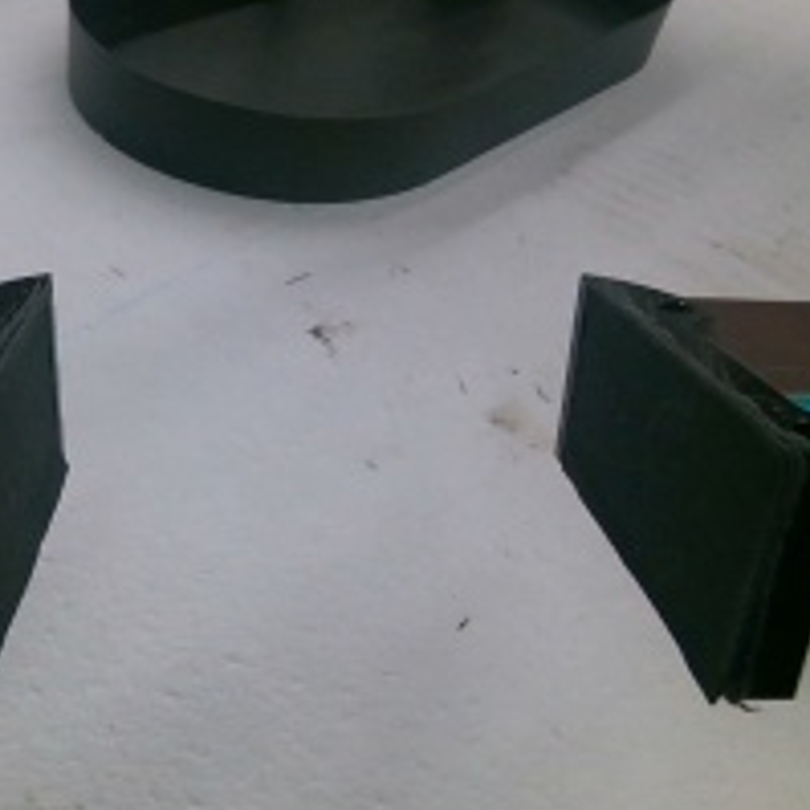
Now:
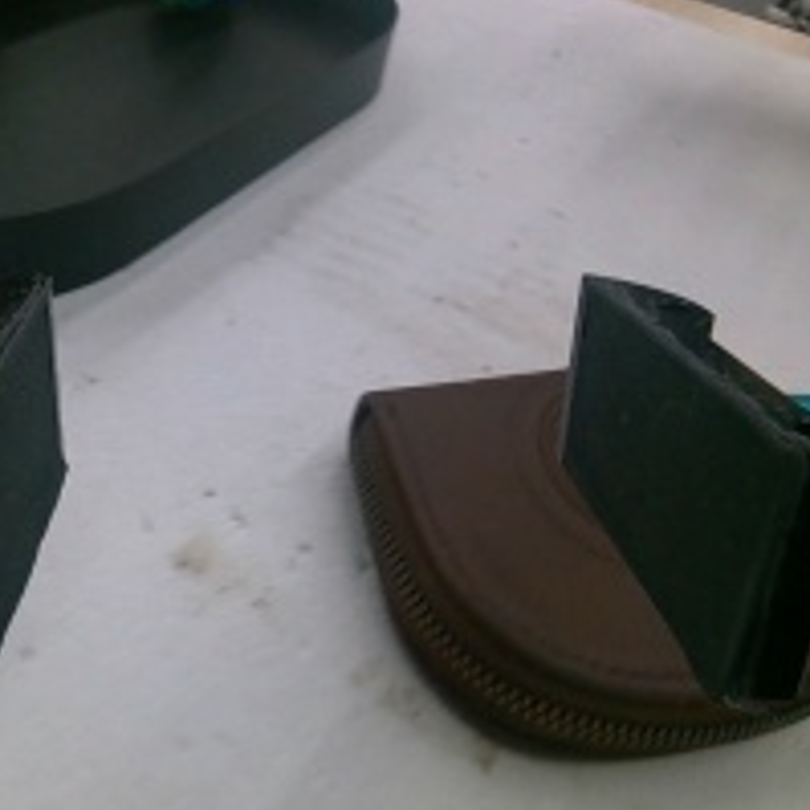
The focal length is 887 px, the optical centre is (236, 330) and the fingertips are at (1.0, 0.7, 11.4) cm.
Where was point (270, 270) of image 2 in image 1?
[555, 202]
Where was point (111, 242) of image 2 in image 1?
[420, 157]
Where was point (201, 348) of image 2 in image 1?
[498, 257]
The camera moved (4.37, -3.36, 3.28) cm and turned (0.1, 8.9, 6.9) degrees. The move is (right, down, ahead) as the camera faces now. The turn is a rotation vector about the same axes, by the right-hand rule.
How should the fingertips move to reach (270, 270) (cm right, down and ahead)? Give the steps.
Match in image 1: (555, 202)
Lens distortion: small
Corrected for the turn = (555, 202) rotated by (-0.1, -8.9, -6.9) degrees = (390, 181)
Parallax in x = 390 - 270 = 120 px
Pixels from centre = 390 - 236 = 154 px
Depth = (focal length × move right - pixels from centre × move ahead) / parallax = (887 × 4.37 - 154 × 3.28) / 120 = (3876.19 - 505.12) / 120 = 3371.07 / 120 = 28.1 cm
Right of the camera = (x - centre x) × depth / focal length = (270 - 236) × 28.1 / 887 = 1.1 cm
Down from the camera = (y - centre y) × depth / focal length = (270 - 330) × 28.1 / 887 = -1.9 cm
From the fingertips = (right, down, depth) - fingertips = (1.1, -1.9, 28.1) - (1.0, 0.7, 11.4) = (0.1, -2.6, 16.7) cm
Is that point where the fingertips would close? no
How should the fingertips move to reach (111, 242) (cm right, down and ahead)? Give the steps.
Match in image 1: (420, 157)
Lens distortion: small
Corrected for the turn = (420, 157) rotated by (-0.1, -8.9, -6.9) degrees = (259, 149)
Parallax in x = 259 - 111 = 148 px
Pixels from centre = 259 - 236 = 23 px
Depth = (focal length × move right - pixels from centre × move ahead) / parallax = (887 × 4.37 - 23 × 3.28) / 148 = (3876.19 - 75.44) / 148 = 3800.75 / 148 = 25.7 cm
Right of the camera = (x - centre x) × depth / focal length = (111 - 236) × 25.7 / 887 = -3.6 cm
Down from the camera = (y - centre y) × depth / focal length = (242 - 330) × 25.7 / 887 = -2.5 cm
From the fingertips = (right, down, depth) - fingertips = (-3.6, -2.5, 25.7) - (1.0, 0.7, 11.4) = (-4.6, -3.2, 14.3) cm
Is that point where the fingertips would close? no
